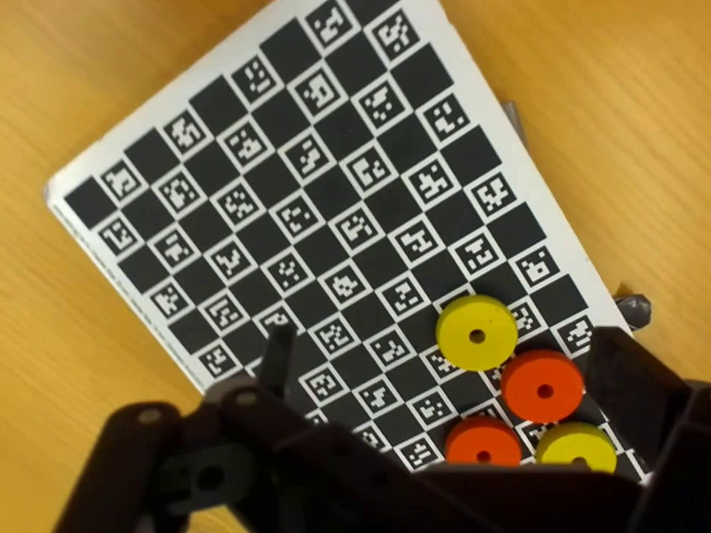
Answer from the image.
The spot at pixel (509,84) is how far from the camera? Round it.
0.25 m.
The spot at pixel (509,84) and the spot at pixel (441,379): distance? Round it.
~0.14 m
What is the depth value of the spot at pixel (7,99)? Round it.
I'd say 0.25 m.
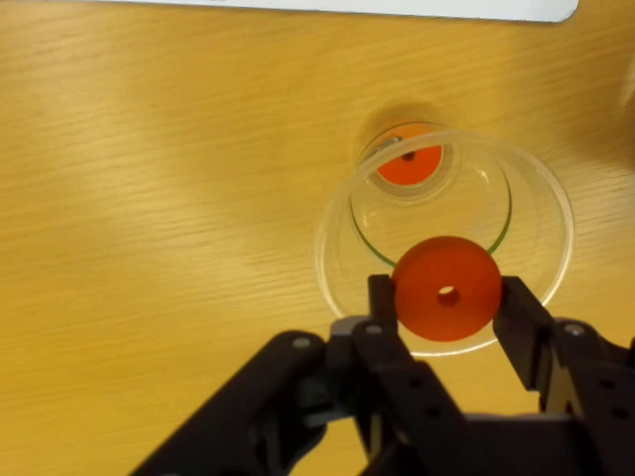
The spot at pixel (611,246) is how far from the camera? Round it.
0.29 m.
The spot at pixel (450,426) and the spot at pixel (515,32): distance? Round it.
~0.22 m
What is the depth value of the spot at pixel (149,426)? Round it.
I'd say 0.39 m.
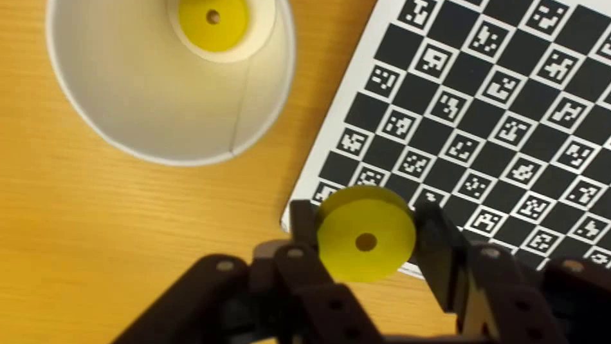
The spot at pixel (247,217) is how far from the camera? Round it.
0.32 m.
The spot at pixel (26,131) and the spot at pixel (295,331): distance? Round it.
~0.27 m
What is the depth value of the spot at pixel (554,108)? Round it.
I'd say 0.26 m.
